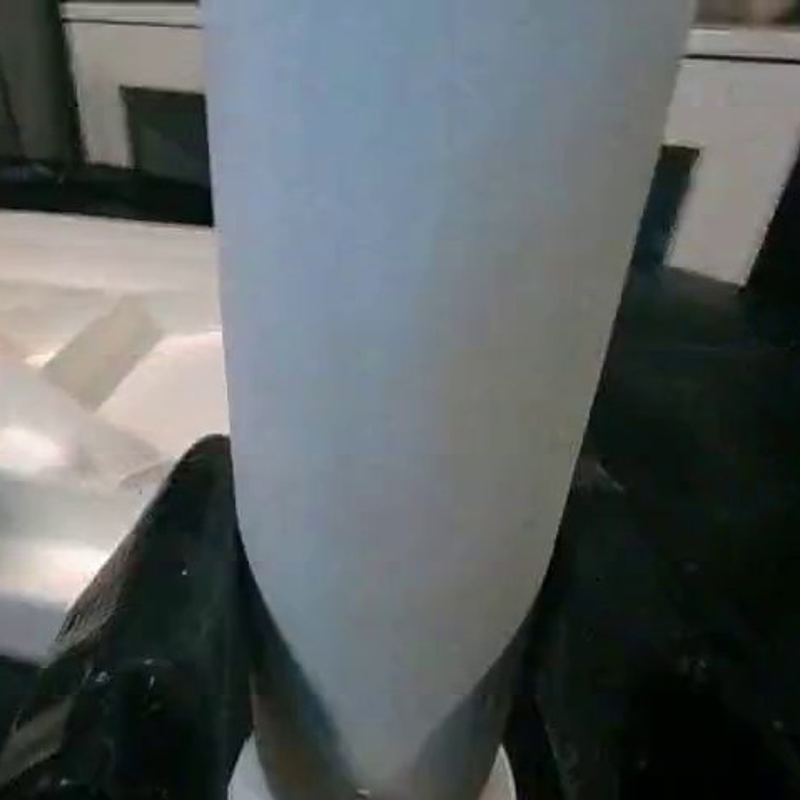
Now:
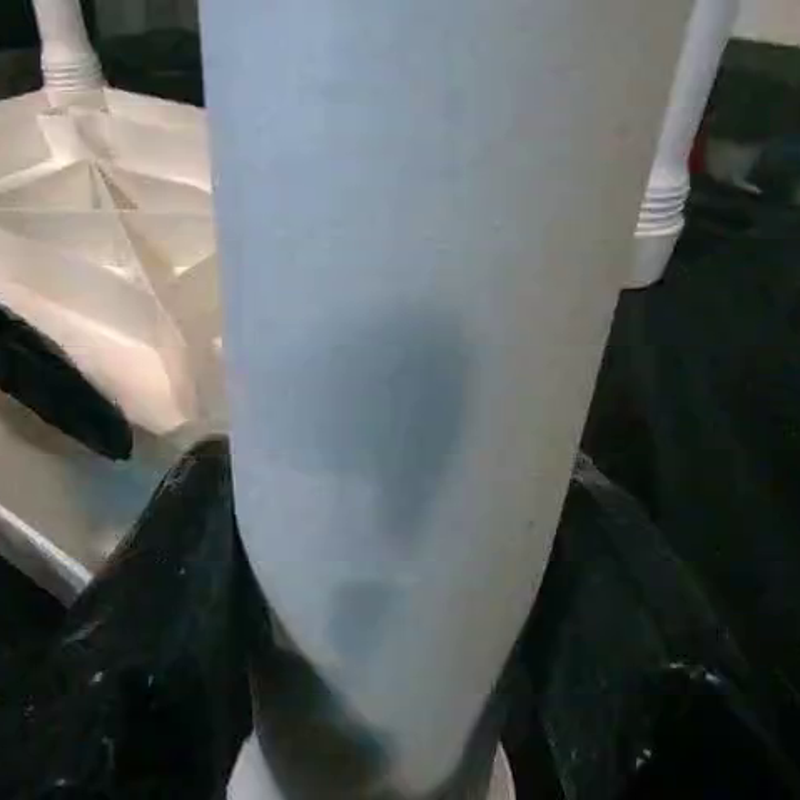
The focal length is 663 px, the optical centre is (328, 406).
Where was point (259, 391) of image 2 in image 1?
moved
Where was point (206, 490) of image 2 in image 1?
on the gripper
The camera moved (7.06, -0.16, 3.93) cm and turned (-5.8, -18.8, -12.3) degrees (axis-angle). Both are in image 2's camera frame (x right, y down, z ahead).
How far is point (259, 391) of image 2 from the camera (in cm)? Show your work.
In image 1: it moved, so can't triangulate
Estimated depth ≈ 6.2 cm
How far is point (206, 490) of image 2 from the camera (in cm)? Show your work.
In image 1: it moves with the camera, so can't triangulate
Estimated depth ≈ 7.5 cm
